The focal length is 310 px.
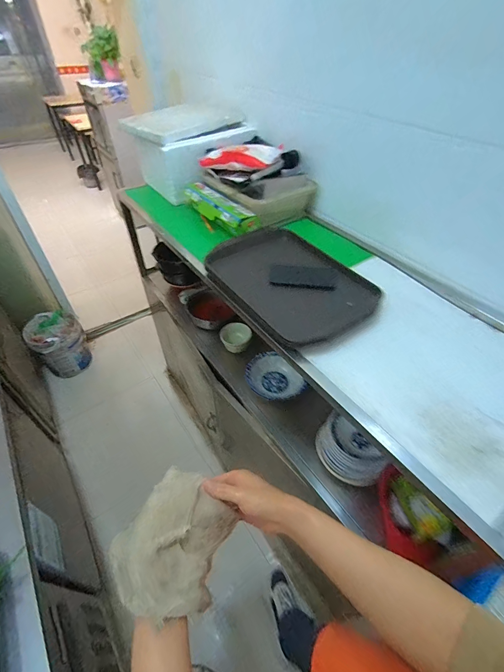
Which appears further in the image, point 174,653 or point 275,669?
point 275,669

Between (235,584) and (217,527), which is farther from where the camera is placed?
(235,584)

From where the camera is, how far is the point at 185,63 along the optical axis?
142.7 centimetres

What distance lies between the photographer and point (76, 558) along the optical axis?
3.425ft

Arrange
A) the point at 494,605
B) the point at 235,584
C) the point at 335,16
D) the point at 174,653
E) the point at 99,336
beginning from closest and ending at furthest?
1. the point at 174,653
2. the point at 494,605
3. the point at 335,16
4. the point at 235,584
5. the point at 99,336

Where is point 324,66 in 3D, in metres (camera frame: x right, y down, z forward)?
(0.212, -0.791, 0.921)

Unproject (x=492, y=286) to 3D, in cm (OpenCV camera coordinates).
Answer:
(56.1, -11.6, 73.2)

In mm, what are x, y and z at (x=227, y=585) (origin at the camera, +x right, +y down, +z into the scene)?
(-98, 1004, 1261)

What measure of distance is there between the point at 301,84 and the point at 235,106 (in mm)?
462

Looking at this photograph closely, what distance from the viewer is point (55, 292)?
1821 mm

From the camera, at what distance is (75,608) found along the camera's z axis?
31.46 inches

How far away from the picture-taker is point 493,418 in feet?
1.860

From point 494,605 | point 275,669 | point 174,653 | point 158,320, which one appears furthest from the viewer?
point 158,320

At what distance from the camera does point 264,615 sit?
1.207 m

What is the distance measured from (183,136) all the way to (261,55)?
438 mm

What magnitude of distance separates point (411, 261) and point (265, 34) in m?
0.935

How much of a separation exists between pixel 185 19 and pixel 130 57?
2.165ft

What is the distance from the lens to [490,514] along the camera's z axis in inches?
17.85

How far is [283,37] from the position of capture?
40.04 inches

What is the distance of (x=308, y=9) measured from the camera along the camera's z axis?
0.891 metres

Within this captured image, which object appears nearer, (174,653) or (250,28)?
(174,653)

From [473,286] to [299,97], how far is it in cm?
81.6

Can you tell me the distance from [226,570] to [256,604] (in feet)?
0.527
